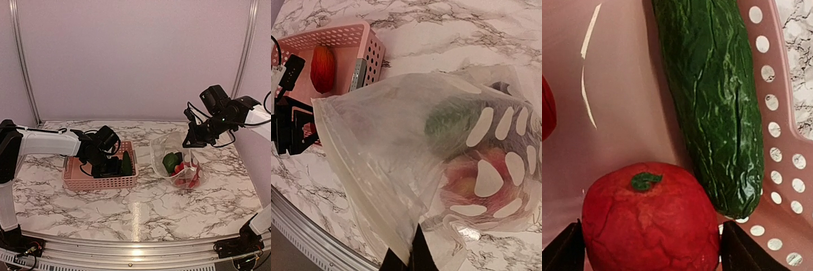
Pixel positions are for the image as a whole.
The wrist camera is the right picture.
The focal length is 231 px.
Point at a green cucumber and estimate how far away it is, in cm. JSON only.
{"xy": [707, 83], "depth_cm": 9.3}
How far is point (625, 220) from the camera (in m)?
0.07
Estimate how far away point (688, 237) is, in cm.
7.3
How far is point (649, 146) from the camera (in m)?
0.12
